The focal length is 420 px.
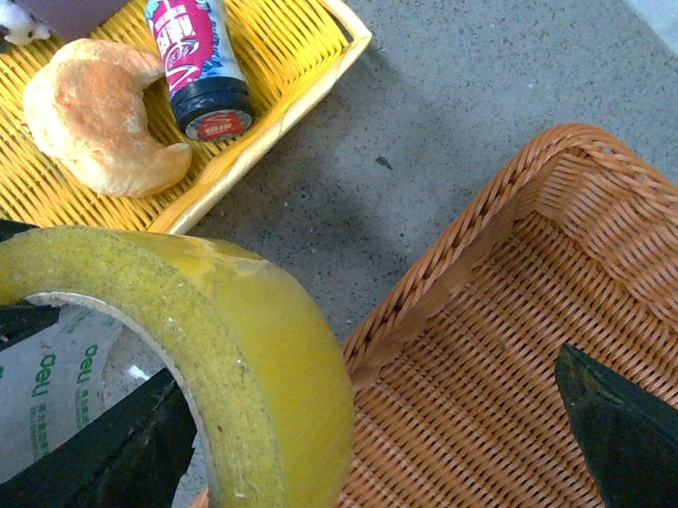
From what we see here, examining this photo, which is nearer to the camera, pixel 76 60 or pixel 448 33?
pixel 76 60

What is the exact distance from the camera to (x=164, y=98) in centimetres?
27.9

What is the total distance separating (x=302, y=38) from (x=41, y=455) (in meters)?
0.246

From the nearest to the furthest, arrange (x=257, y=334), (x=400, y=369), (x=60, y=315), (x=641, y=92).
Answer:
(x=257, y=334), (x=60, y=315), (x=400, y=369), (x=641, y=92)

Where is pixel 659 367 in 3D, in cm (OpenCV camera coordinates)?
(20.9, 7.1, 27.3)

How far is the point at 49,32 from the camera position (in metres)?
0.272

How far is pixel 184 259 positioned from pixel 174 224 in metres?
0.147

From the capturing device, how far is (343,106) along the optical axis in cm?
29.5

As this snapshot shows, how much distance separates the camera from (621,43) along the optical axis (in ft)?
1.006

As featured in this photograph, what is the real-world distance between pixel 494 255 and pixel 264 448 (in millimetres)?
231

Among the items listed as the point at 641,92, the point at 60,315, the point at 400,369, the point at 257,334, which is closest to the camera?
the point at 257,334

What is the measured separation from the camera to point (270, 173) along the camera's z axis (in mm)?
289

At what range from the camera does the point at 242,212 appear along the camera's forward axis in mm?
286

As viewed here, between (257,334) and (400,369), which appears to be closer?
(257,334)

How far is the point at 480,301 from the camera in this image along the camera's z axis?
0.273 metres

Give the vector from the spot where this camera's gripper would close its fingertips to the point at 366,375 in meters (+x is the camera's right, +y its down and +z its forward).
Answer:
(0.008, 0.045, 0.146)

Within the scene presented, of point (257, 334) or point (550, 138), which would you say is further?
point (550, 138)

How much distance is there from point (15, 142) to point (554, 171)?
0.345m

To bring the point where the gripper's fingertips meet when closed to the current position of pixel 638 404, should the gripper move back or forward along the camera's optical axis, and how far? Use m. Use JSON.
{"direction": "back", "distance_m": 0.024}

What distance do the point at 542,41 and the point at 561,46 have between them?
1.4cm

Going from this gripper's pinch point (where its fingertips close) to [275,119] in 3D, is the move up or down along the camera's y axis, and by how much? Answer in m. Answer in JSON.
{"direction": "up", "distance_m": 0.099}

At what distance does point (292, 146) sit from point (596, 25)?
241mm

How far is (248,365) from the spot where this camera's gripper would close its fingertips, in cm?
3.3

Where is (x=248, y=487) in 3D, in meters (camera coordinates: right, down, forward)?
(-0.017, 0.043, 0.079)

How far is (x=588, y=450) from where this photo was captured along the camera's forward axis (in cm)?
8.8

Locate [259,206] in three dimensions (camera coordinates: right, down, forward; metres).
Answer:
(-0.055, -0.036, 0.287)

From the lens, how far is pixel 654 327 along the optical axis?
0.275 metres
